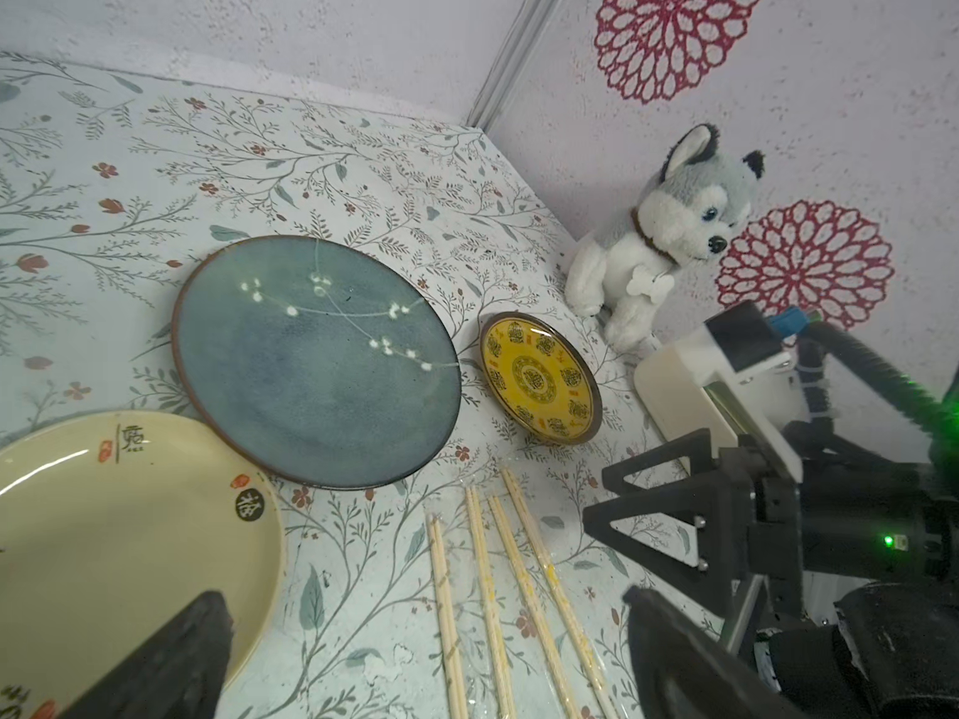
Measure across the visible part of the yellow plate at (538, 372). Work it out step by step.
True size: about 15.0 cm
Edges: (485, 325), (594, 433)
Size in the image = sqrt((594 - 485)^2 + (433 - 325)^2) = 153 px
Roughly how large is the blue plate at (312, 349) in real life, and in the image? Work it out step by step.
True size: about 20.2 cm
Edges: (180, 294), (452, 430)
Size in the image = sqrt((452 - 180)^2 + (430 - 294)^2) = 304 px
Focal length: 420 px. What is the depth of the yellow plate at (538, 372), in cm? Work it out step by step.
Depth = focal length * true size / size in the image = 420 * 15.0 / 153 = 41.2 cm
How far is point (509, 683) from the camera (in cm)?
25.8
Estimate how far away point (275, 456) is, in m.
0.245
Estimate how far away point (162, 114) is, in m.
0.388
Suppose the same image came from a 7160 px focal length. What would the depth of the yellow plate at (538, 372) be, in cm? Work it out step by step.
Depth = focal length * true size / size in the image = 7160 * 15.0 / 153 = 702.0 cm
